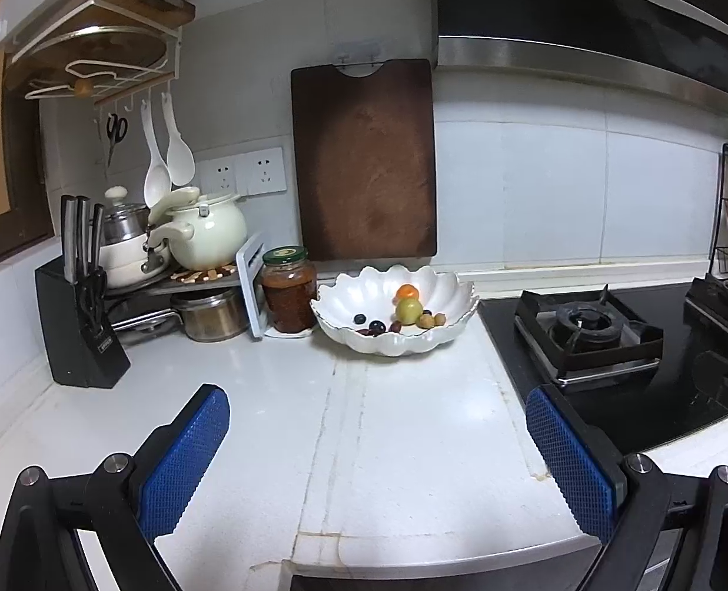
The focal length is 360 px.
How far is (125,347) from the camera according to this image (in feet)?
2.095

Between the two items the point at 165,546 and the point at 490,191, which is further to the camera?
the point at 490,191

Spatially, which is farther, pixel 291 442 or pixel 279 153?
pixel 279 153

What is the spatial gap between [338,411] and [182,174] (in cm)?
51.6

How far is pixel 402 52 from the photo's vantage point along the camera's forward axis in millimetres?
579

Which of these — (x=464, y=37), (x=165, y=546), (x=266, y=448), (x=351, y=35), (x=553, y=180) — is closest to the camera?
(x=165, y=546)

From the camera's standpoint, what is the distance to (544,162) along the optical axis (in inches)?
25.38

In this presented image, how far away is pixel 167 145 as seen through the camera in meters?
0.593

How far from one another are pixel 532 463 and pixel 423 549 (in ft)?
0.505

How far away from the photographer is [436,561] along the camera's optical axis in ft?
0.819

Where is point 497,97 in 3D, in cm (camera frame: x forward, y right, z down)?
(60.0, 26.1, -38.9)

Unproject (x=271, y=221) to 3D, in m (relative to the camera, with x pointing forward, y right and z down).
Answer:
(0.733, -0.195, -0.154)

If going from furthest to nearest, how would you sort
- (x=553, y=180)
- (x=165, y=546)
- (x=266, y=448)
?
(x=553, y=180) > (x=266, y=448) > (x=165, y=546)

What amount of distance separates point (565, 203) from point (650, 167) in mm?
267

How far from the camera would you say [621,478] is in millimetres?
59

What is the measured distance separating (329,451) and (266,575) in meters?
0.170

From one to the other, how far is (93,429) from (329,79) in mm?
721

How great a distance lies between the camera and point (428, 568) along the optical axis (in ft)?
0.824

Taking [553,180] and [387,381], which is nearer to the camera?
[387,381]

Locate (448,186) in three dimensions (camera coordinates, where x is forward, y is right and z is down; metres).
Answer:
(0.684, 0.168, -0.217)

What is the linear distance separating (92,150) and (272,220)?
0.464 m

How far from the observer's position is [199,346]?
0.638 m

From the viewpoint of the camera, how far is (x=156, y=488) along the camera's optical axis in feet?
0.222
